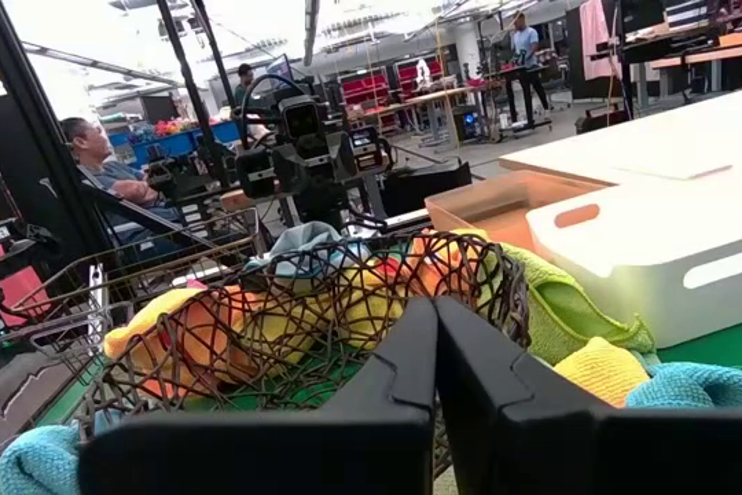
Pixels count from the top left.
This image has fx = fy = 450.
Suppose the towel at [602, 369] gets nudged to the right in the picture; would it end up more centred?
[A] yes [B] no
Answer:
B
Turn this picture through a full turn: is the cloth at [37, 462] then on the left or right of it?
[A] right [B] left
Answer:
B
